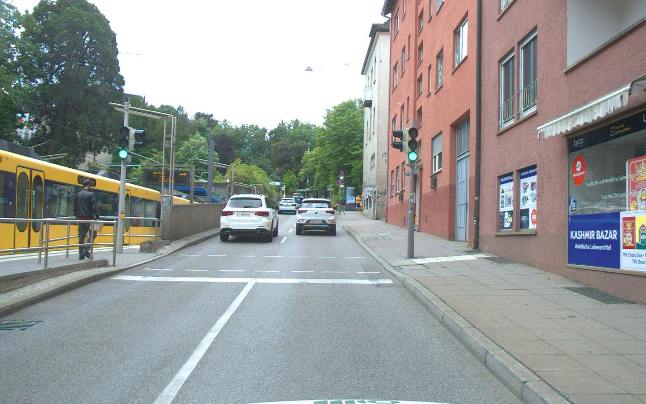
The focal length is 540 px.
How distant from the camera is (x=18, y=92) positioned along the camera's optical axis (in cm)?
5111

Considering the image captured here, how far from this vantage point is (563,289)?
832cm

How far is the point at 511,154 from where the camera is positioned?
1251cm

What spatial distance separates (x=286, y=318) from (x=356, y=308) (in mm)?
1169

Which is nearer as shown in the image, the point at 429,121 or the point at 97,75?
the point at 429,121

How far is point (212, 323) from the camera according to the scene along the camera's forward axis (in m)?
6.60

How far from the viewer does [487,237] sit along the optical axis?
1405 centimetres

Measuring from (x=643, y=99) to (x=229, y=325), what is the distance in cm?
631

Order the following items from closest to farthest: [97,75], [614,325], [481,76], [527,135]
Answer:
[614,325] → [527,135] → [481,76] → [97,75]

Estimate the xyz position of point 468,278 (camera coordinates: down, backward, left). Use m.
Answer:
(1.33, -9.53, -2.47)

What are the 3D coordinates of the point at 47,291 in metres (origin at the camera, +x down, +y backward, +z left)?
(1.29, -7.96, 4.11)

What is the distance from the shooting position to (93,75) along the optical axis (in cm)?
5714

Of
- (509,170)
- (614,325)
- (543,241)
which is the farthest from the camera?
(509,170)

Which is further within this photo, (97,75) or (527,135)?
(97,75)

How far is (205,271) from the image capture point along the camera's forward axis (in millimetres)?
11408

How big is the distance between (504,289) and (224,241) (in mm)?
12064

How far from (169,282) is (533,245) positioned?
720cm

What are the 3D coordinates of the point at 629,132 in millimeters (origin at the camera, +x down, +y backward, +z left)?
(-921, -7912, -4391)

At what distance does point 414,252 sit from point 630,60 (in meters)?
6.97

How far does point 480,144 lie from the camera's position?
14630 mm

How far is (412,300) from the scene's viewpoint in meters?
8.28

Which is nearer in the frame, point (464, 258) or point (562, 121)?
point (562, 121)

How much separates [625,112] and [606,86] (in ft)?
2.53
